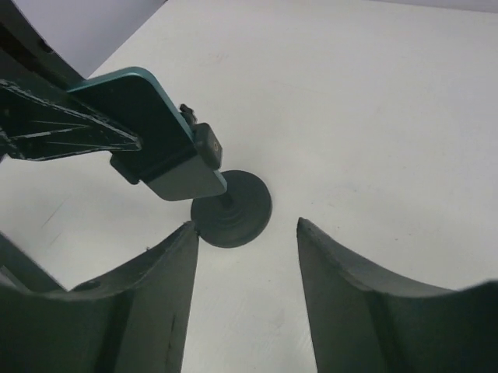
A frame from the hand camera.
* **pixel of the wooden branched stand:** no wooden branched stand visible
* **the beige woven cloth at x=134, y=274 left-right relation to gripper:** not visible
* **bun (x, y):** not visible
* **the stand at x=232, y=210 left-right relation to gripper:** left
